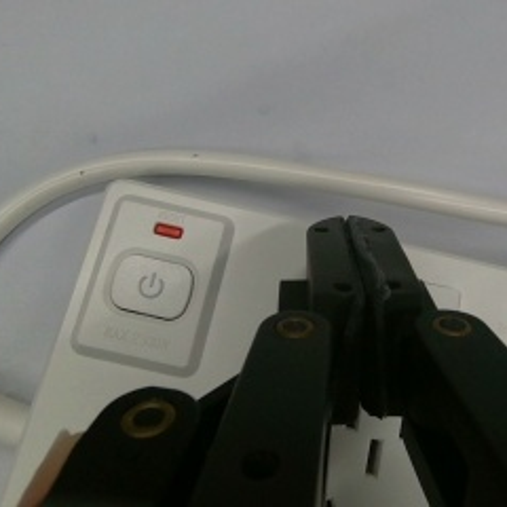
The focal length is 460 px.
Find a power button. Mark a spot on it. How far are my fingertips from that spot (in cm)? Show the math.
Where the fingertips would meet: at (356, 280), depth: about 11.2 cm
Power button: at (151, 279), depth: about 10.6 cm
Ahead = object depth - fingertip depth = 10.6 - 11.2 = -0.6 cm
Right of the fingertips: about -4.8 cm
Down from the fingertips: about 0.0 cm
Total distance = sqrt(ahead^2 + right^2 + down^2) = sqrt((-0.6)^2 + (-4.8)^2 + 0.0^2) = 4.8 cm
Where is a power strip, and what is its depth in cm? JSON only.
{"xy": [155, 332], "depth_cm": 10.4}
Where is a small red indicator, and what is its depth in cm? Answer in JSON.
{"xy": [163, 229], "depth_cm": 10.9}
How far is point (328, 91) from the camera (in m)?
0.15
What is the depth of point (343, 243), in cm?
9.4
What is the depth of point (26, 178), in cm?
13.6
